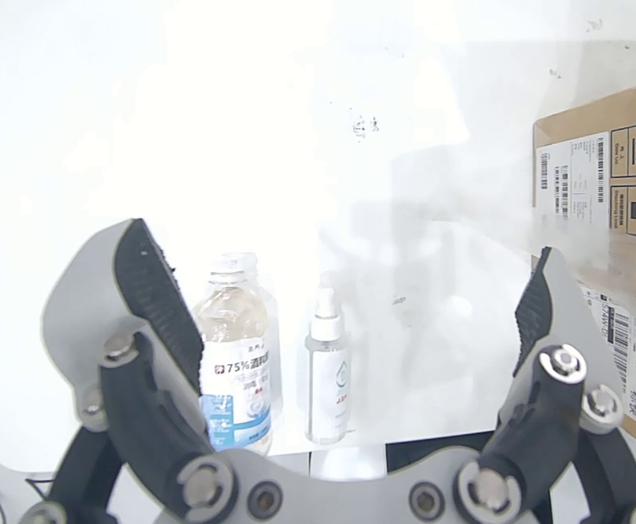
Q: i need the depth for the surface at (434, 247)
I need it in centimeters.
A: 35.7 centimeters
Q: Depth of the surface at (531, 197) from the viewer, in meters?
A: 0.347 meters
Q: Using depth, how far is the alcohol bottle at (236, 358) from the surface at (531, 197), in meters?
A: 0.306 meters
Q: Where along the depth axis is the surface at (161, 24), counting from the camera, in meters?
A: 0.321 meters
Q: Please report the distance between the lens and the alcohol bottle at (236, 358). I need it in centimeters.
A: 31.5 centimeters
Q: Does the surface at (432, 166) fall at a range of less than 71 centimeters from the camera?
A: yes
